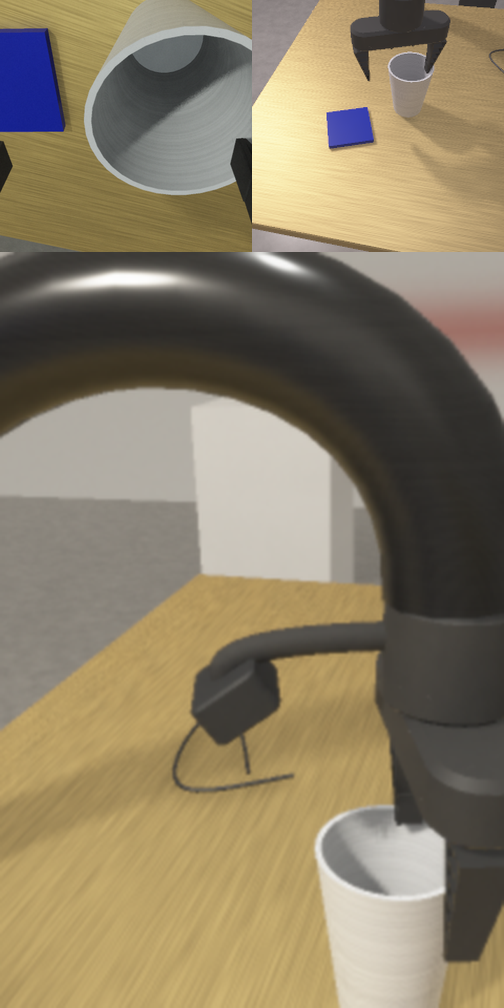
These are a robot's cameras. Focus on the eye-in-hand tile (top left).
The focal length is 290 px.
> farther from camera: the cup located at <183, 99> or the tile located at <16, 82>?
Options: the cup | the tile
the tile
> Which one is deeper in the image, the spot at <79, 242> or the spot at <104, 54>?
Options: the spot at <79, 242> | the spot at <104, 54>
the spot at <79, 242>
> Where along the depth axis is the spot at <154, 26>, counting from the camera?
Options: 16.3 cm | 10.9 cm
10.9 cm
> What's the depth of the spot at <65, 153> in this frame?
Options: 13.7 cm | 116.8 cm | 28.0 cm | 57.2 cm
28.0 cm
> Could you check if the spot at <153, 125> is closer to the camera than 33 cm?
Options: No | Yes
Yes
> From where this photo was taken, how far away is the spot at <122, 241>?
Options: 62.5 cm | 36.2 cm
36.2 cm
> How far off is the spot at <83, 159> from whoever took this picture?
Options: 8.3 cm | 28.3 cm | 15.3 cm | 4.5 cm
28.3 cm
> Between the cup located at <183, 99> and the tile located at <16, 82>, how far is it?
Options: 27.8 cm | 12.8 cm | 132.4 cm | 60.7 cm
12.8 cm
